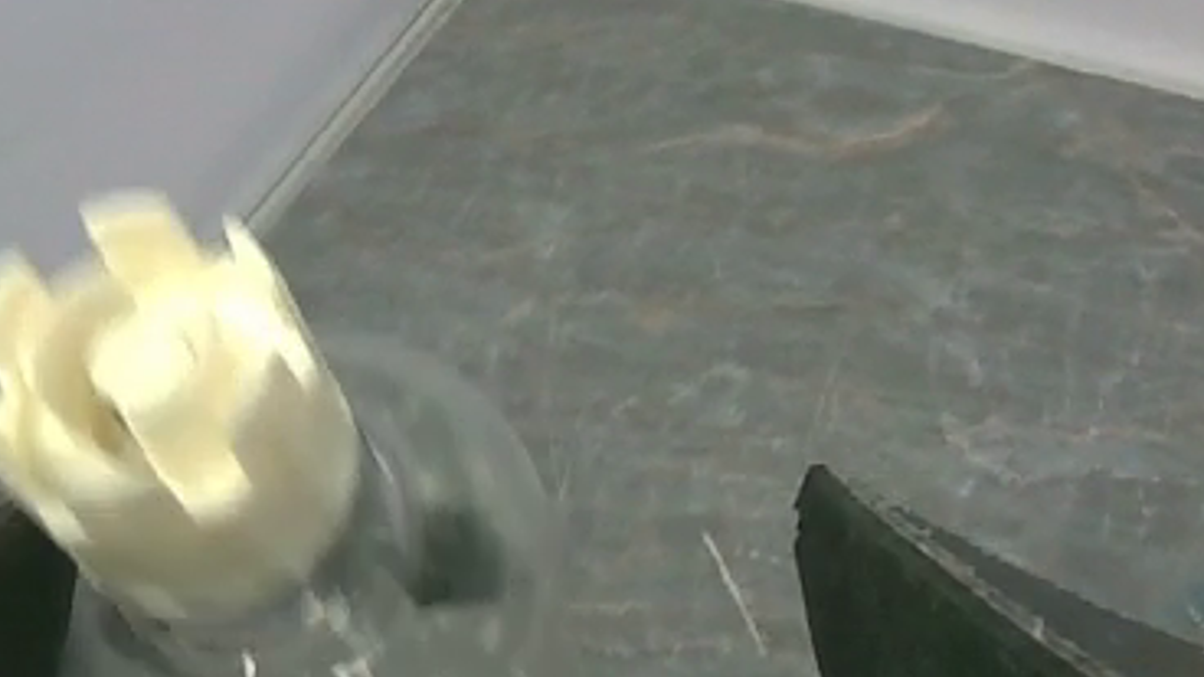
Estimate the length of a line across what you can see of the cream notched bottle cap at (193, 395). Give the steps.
Real size ≈ 3.0 cm
Edge pixels: (15, 495), (306, 332)
Apparent size = √((306 - 15)² + (495 - 332)²) = 334 px
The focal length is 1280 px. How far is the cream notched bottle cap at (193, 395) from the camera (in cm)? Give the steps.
Distance from the camera = focal length × real size / apparent size = 1280 × 3.0 / 334 = 11.5 cm
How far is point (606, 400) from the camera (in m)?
0.697
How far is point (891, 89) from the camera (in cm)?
78.0
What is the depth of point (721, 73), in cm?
82.4
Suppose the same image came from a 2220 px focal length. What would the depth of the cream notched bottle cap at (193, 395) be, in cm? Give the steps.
Distance from the camera = focal length × real size / apparent size = 2220 × 3.0 / 334 = 19.9 cm
